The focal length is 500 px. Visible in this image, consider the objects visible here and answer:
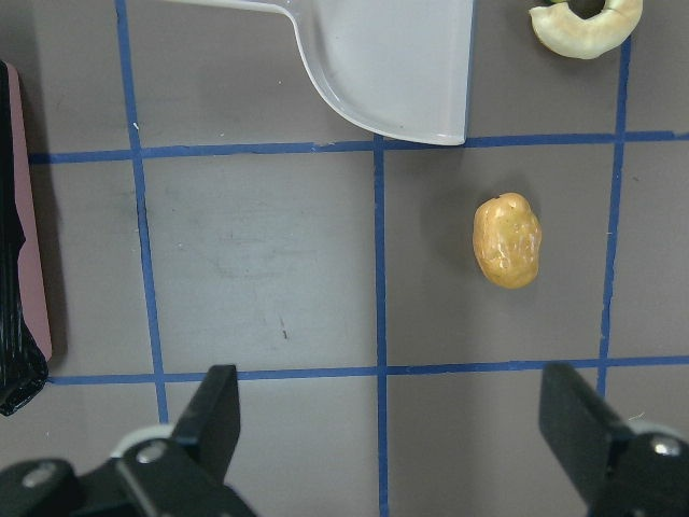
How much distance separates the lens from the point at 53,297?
0.522 meters

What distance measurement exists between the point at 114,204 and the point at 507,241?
1.263 feet

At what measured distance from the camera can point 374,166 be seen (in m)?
0.501

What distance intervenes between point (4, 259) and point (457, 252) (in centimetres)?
42.4

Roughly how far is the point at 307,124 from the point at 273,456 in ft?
1.180

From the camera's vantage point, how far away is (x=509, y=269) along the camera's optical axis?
1.534 ft

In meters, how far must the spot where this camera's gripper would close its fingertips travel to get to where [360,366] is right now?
0.390

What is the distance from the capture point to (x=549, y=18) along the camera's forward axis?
453mm

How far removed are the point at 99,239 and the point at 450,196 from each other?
1.176ft

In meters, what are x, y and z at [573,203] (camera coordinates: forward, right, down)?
(0.510, 0.223, -0.054)

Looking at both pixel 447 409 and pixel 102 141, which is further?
pixel 447 409

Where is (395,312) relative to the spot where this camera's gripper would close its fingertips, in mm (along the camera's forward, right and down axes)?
(371, 33, 21)

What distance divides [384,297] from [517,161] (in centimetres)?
19.2

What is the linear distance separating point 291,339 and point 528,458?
0.297 m

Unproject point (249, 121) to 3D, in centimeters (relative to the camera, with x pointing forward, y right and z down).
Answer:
(49.1, -10.1, -13.2)

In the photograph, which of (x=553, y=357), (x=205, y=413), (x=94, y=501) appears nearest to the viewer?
(x=94, y=501)

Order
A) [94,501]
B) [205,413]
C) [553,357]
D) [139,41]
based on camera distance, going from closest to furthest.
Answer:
[94,501] → [205,413] → [139,41] → [553,357]

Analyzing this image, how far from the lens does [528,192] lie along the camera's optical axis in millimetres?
508

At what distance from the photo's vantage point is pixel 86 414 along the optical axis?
0.547 metres

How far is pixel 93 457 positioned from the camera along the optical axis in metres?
0.557

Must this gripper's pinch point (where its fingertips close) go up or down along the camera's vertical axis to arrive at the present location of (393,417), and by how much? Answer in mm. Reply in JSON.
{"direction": "down", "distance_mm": 138}

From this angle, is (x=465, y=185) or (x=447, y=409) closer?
(x=465, y=185)

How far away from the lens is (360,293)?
525 millimetres

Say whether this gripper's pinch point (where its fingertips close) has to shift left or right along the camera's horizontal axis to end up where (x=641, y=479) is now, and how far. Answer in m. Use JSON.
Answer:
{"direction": "right", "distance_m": 0.035}

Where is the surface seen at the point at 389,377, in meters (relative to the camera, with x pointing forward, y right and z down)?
(0.543, 0.039, 0.131)

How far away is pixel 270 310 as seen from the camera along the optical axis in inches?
20.77

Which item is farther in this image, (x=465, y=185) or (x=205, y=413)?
(x=465, y=185)
